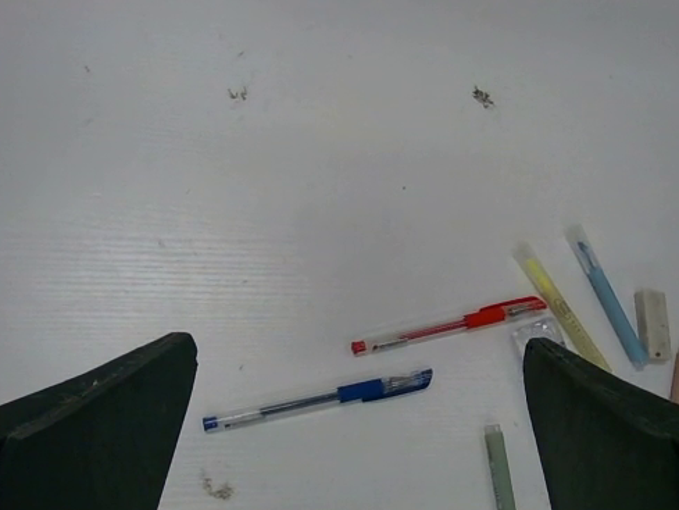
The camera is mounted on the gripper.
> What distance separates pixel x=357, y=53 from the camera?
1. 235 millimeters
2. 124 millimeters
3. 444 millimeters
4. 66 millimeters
3
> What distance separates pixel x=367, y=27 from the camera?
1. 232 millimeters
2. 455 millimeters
2
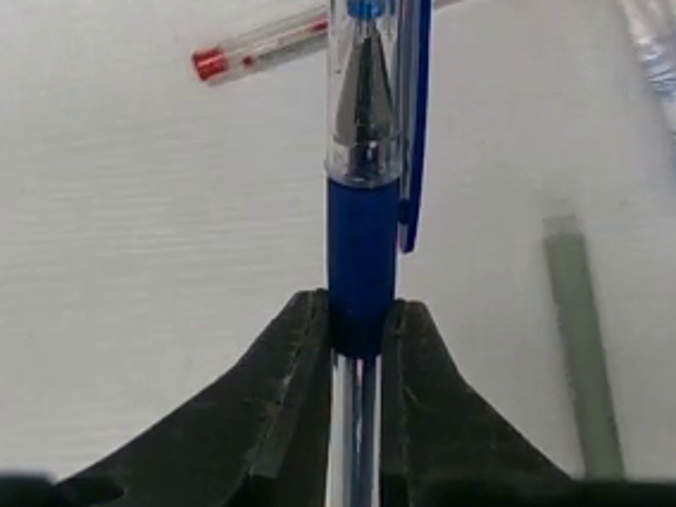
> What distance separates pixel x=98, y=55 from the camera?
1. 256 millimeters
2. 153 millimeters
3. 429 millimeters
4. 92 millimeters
1
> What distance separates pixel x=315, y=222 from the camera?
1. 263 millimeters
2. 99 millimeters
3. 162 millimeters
1
